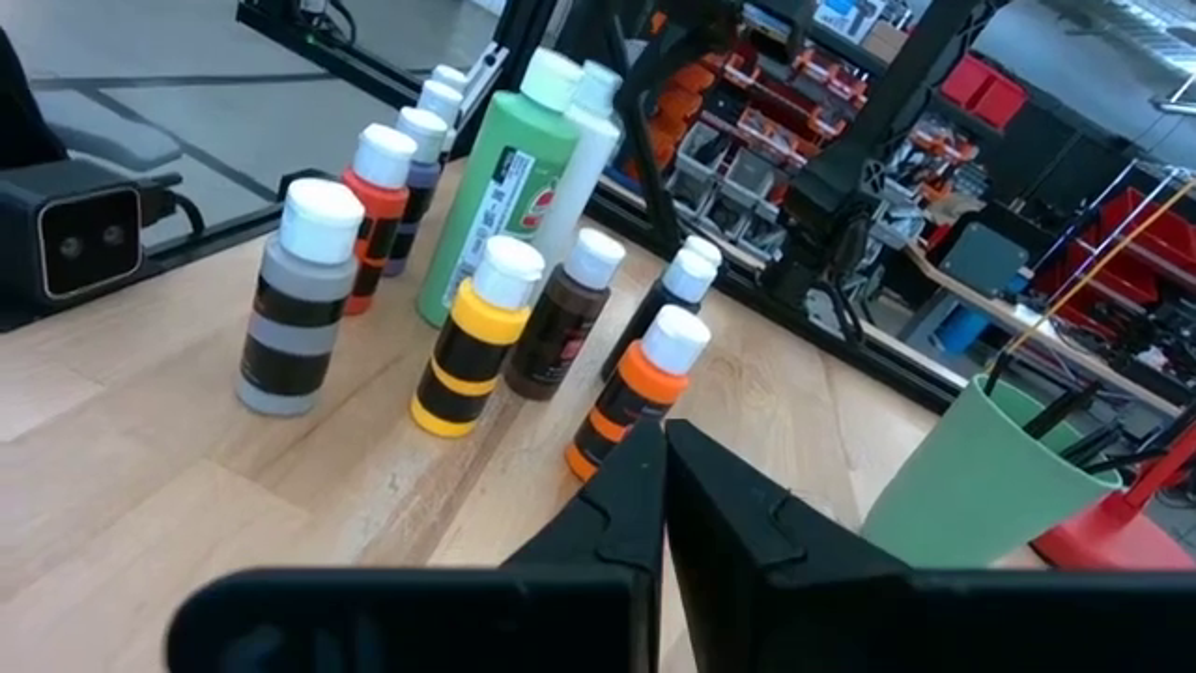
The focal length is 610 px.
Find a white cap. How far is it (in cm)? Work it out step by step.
Pixel: (322, 208)
Edges: (311, 259), (331, 181)
Size in the image = √((331 − 311)² + (259 − 181)²) = 81 px
Physical size ≈ 3.0 cm
Depth = focal length × physical size ÷ size in the image = 610 × 3.0 ÷ 81 = 22.6 cm
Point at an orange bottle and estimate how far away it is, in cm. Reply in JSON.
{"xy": [649, 382], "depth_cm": 28.1}
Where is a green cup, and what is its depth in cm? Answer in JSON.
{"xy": [982, 492], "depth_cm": 32.3}
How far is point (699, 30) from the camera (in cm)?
36.2
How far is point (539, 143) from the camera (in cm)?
30.1
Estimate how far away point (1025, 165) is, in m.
3.797
